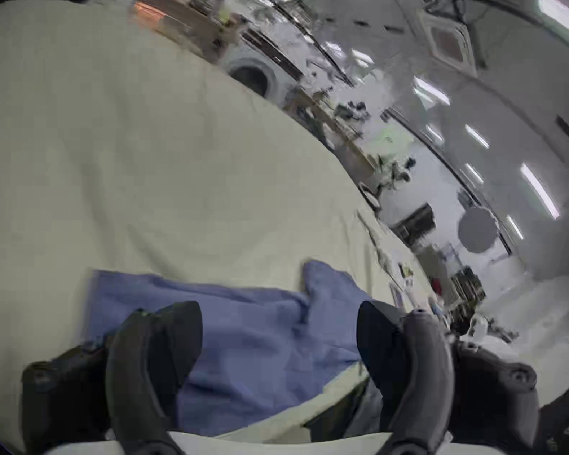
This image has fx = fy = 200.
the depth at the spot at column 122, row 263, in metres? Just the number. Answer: 0.14
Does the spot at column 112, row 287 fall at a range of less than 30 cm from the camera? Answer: yes
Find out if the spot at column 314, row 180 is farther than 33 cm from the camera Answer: yes
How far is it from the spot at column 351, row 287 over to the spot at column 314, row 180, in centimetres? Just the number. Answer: 38
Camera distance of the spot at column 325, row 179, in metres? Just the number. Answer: 0.78
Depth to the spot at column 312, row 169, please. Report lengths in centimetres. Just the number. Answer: 72
